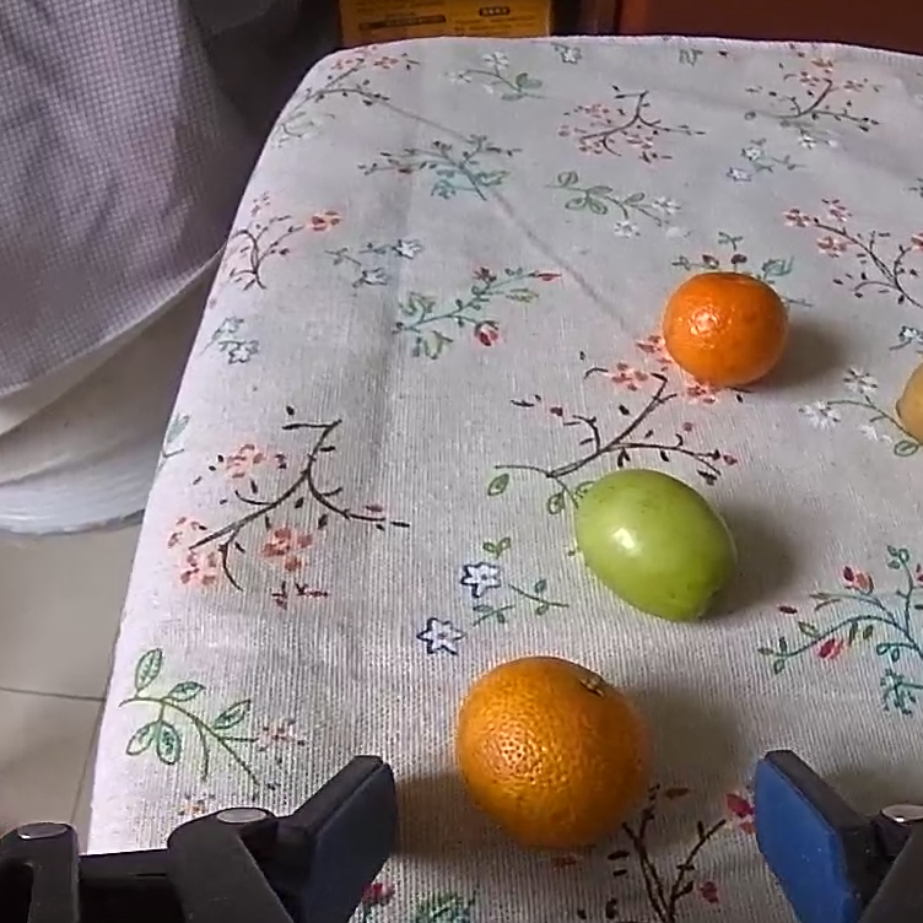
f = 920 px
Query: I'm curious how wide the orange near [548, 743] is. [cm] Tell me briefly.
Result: Roughly 3.4 centimetres.
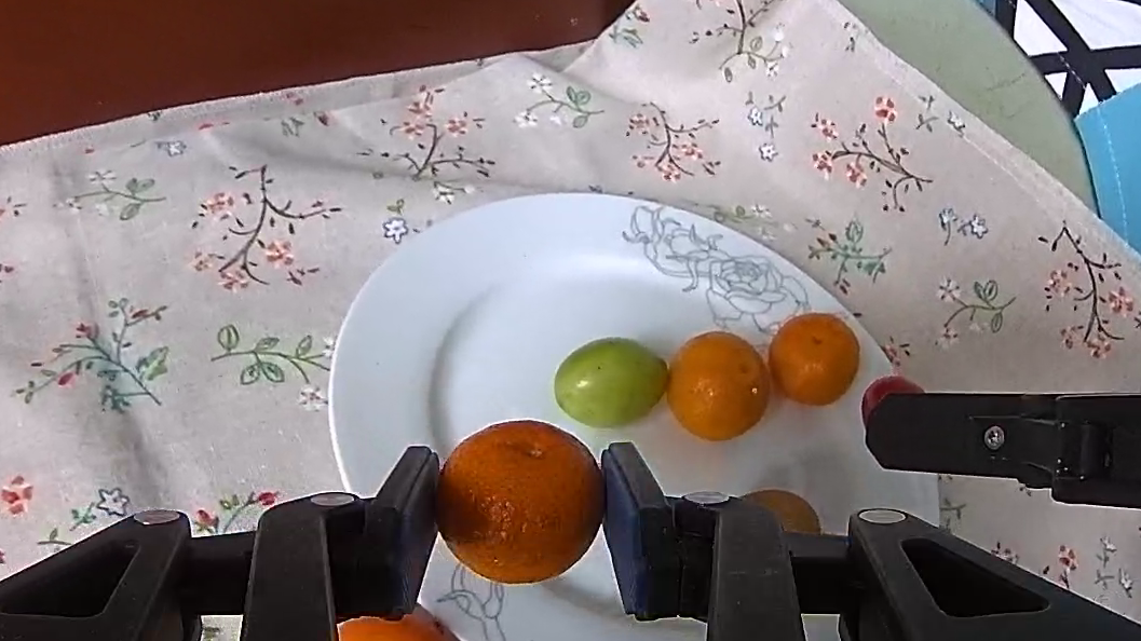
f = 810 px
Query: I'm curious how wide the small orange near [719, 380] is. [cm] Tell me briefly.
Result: Roughly 3.4 centimetres.
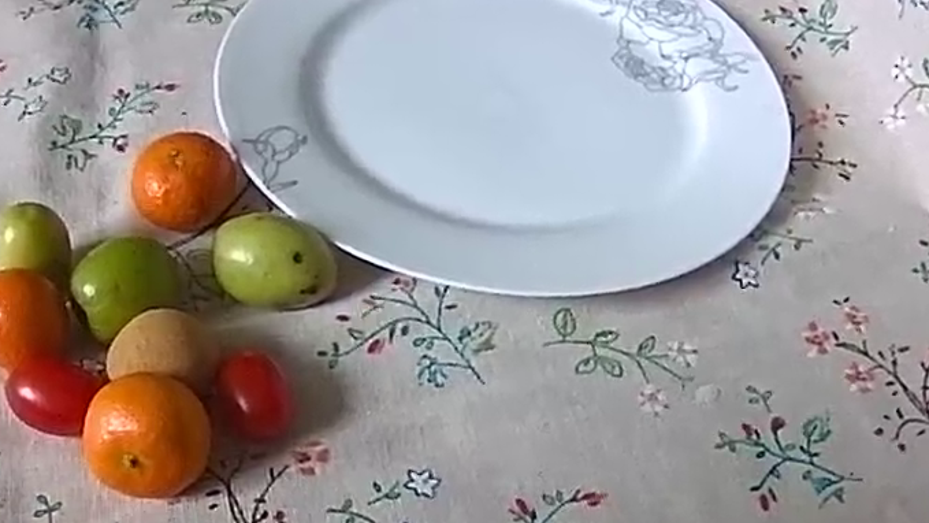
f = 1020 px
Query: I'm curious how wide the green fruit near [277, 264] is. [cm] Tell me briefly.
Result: Roughly 3.5 centimetres.
